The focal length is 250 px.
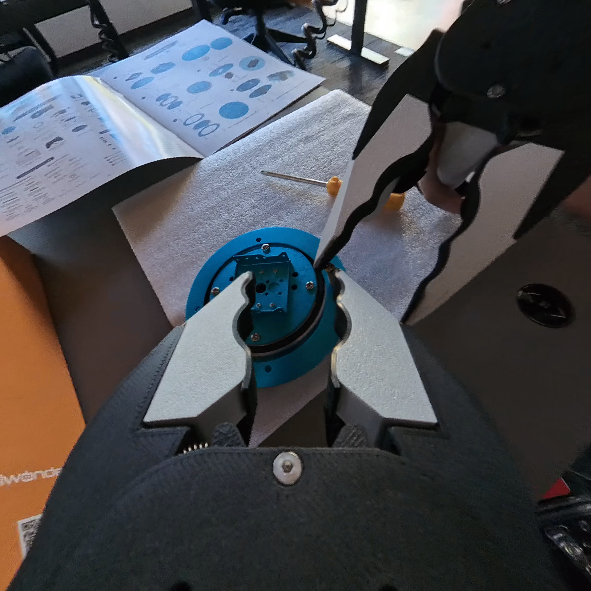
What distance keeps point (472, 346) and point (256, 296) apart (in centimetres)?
15.2

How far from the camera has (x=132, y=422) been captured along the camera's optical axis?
62 mm

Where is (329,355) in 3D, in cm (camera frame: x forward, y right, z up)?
(17.4, 2.4, -4.2)

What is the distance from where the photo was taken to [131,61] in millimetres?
395

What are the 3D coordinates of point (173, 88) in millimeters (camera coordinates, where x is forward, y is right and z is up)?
(356, -175, 297)

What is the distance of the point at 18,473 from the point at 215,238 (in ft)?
0.611

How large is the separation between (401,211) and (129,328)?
25.2cm

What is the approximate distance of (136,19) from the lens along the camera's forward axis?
2.168 m

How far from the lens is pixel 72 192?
229 mm

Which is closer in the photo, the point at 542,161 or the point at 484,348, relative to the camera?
the point at 542,161

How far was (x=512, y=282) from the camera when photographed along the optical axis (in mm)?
187

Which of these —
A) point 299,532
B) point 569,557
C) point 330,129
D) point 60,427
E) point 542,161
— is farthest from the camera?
point 330,129

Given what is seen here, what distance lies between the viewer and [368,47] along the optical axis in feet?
5.884

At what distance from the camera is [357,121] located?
287 mm

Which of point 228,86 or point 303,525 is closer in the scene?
point 303,525

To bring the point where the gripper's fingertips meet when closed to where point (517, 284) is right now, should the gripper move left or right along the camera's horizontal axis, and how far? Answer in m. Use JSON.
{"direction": "right", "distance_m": 0.167}

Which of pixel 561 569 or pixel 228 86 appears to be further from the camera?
pixel 228 86

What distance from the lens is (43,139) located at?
281 millimetres

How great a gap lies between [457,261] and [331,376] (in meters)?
0.093

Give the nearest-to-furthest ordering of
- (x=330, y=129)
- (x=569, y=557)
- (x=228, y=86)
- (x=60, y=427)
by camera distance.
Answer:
1. (x=60, y=427)
2. (x=569, y=557)
3. (x=330, y=129)
4. (x=228, y=86)

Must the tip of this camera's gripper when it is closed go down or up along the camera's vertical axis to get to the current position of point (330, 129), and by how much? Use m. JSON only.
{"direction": "up", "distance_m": 0.176}

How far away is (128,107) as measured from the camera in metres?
0.327

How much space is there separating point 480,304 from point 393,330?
0.136 metres

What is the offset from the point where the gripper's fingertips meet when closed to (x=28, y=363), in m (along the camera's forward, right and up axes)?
(0.008, -0.172, -0.058)

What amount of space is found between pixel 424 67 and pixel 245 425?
223 mm

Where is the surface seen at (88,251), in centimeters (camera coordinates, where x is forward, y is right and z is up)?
(24.2, -20.2, 4.3)

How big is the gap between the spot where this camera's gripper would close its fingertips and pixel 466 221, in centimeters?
9.5
